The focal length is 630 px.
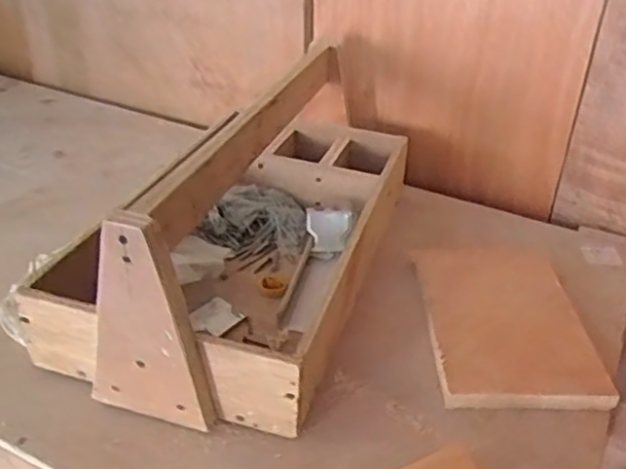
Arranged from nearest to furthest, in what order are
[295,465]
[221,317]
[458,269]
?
[295,465] → [221,317] → [458,269]

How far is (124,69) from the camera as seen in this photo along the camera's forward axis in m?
1.097

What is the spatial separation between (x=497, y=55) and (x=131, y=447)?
24.93 inches

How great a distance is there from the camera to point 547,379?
0.594 m

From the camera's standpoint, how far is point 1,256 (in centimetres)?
80.4

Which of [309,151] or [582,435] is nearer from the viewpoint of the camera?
[582,435]

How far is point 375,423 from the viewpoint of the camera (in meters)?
0.573

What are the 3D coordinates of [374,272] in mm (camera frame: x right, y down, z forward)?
(73, 46, 743)

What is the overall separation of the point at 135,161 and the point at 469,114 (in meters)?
0.511

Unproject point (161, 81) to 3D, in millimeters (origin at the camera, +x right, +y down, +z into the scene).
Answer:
(-274, -278, 1159)

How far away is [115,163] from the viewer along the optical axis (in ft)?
3.219

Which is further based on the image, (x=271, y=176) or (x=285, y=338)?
(x=271, y=176)

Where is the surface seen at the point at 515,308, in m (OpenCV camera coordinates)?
(0.225, 0.083, 0.686)

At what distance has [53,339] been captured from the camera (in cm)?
58.6

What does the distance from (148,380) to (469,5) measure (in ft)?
1.971

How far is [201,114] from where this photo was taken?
1.080m

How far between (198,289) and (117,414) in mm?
166

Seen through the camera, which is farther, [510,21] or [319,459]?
[510,21]

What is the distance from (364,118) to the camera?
0.950 metres

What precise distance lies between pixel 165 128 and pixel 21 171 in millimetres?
241

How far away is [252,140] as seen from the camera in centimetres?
64.6

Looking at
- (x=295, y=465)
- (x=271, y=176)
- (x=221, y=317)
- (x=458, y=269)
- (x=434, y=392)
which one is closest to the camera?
(x=295, y=465)

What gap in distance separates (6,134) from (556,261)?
86.8 centimetres
